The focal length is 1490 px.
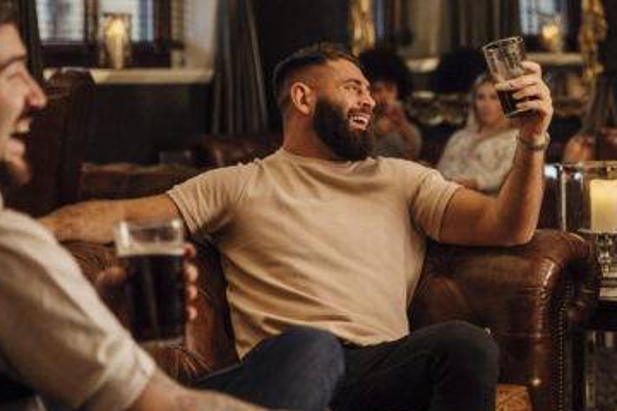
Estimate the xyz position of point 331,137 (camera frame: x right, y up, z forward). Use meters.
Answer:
(0.05, 0.15, 3.33)

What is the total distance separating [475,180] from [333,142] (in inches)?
91.1

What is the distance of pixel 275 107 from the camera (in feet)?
23.4

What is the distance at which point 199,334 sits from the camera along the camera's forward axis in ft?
10.5

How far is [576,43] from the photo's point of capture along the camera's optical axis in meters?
8.31

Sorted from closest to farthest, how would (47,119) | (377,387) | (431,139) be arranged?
(377,387) < (47,119) < (431,139)

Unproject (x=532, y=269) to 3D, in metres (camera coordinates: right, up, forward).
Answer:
(0.49, -0.14, 3.24)

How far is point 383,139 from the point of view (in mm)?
6029

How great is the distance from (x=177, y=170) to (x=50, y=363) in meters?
2.83

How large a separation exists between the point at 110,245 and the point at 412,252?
0.67m

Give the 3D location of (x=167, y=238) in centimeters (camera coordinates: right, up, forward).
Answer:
(-18, -4, 197)

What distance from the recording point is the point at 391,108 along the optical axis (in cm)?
613

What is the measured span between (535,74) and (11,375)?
1.50 meters

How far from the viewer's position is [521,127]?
3.09 meters

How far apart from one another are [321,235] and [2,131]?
1473 millimetres

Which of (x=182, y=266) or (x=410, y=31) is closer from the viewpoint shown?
(x=182, y=266)

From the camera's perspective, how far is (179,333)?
2.01m

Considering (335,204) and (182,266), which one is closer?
(182,266)

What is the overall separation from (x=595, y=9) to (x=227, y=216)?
4913 millimetres

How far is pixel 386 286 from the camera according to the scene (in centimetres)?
324

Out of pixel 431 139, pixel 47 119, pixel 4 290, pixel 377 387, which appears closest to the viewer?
pixel 4 290

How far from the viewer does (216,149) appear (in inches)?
239

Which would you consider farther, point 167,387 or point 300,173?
point 300,173
